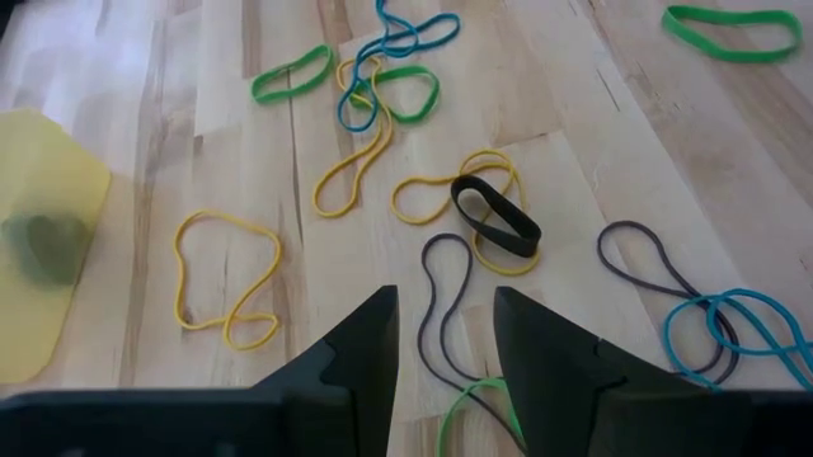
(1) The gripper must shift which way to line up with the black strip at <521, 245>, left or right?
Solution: From what I can see, right.
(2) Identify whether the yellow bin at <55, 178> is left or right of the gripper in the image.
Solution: Hmm, left.
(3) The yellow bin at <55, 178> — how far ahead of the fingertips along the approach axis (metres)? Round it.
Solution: 0.19 metres.
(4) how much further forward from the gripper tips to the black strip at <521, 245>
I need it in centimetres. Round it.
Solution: 10 centimetres or so.
